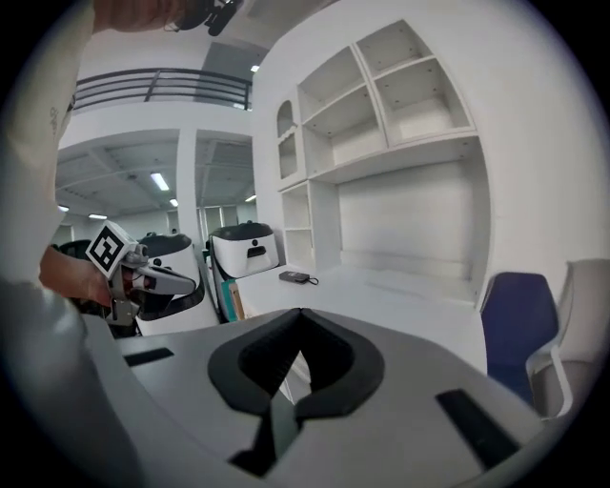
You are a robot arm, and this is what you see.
- true distance the point at (349, 199) to the point at (386, 163) (cm): 33.4
- depth at the point at (248, 126) (cm): 178.4
- the point at (345, 229) depth estimate (cm): 88.5
- the point at (349, 199) depth estimate (cm): 83.1
